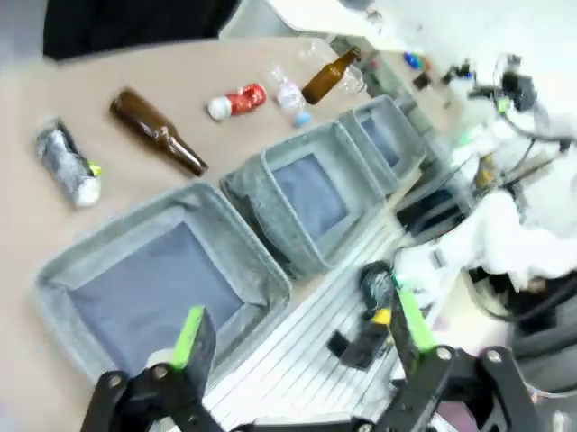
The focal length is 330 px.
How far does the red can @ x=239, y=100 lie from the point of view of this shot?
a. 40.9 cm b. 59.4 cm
b.
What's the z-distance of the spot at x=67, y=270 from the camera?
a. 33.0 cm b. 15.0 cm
a.
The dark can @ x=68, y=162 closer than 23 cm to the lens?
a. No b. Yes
a.
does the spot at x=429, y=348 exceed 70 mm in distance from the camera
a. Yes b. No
a.
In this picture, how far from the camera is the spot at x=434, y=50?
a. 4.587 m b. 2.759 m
b.
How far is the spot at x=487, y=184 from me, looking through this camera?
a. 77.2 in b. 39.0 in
a.
